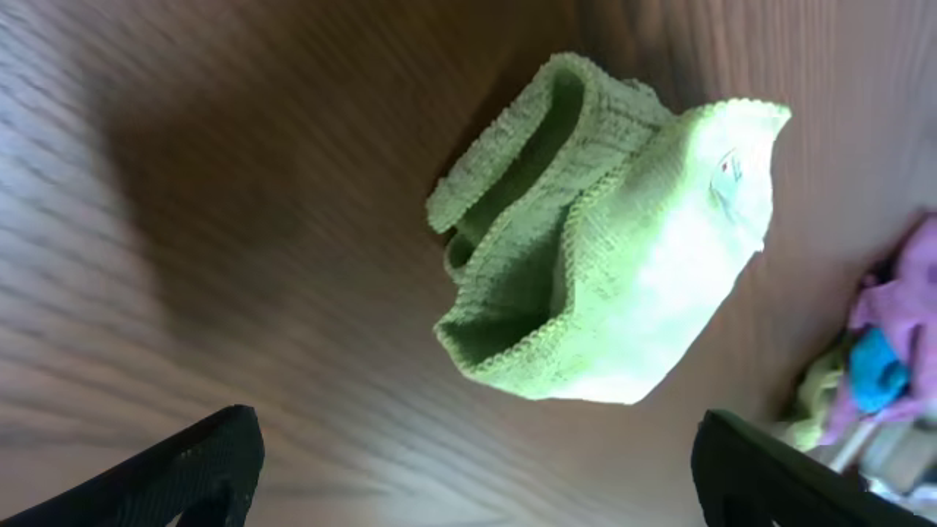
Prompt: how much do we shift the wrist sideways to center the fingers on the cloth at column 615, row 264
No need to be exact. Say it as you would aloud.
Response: right four centimetres

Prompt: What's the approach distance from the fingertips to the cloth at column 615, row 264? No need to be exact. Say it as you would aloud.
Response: five centimetres

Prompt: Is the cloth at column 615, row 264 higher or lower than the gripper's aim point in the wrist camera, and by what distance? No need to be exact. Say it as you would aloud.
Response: up one centimetre

